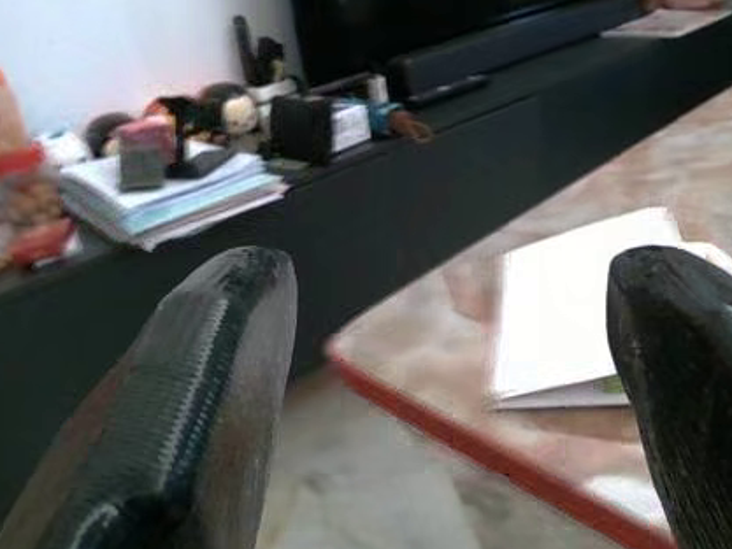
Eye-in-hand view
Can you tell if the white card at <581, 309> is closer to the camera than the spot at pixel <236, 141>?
Yes.
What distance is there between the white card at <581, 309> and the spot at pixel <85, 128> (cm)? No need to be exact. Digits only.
118
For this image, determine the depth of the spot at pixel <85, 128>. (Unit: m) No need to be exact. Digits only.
1.28
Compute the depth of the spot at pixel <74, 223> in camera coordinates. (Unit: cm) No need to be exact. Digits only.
105
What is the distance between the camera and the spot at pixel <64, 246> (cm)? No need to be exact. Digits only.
98
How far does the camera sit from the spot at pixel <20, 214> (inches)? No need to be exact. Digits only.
41
